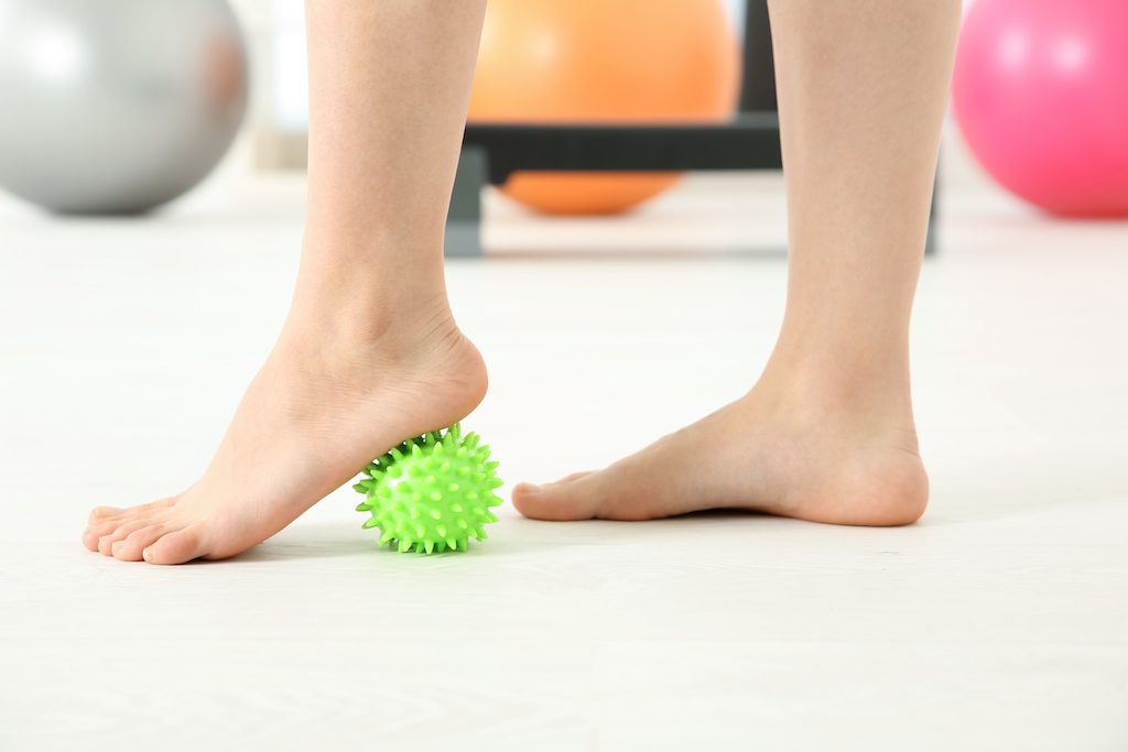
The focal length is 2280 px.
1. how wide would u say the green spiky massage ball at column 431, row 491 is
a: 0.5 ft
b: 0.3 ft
b
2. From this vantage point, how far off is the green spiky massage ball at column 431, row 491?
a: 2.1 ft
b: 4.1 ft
b
